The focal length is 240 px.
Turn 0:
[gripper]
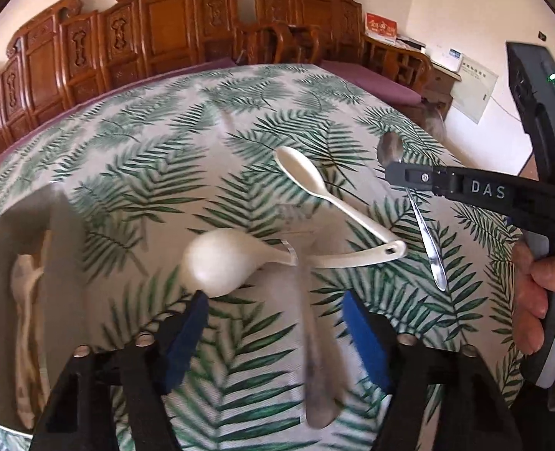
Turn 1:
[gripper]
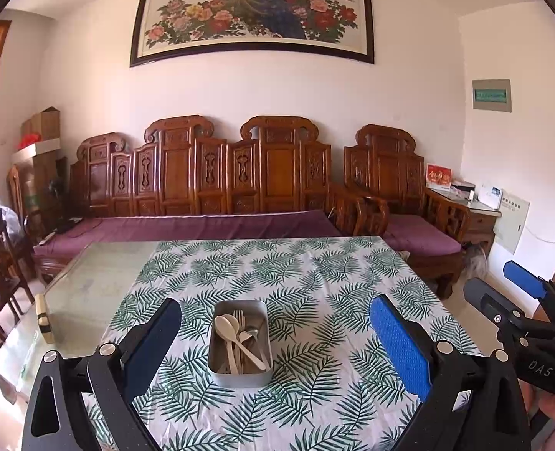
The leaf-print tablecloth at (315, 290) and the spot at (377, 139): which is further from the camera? spot at (377, 139)
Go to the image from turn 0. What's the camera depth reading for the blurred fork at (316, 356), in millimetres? 130
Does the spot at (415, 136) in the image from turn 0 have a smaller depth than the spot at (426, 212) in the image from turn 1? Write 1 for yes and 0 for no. 1
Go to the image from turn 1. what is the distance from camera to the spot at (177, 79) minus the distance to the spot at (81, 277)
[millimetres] 686
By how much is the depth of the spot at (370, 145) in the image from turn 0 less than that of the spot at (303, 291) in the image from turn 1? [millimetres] 364
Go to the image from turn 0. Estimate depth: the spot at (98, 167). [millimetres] 234
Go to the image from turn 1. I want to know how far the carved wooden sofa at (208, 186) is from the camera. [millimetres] 1510
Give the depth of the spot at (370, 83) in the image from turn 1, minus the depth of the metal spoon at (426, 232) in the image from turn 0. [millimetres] 1214
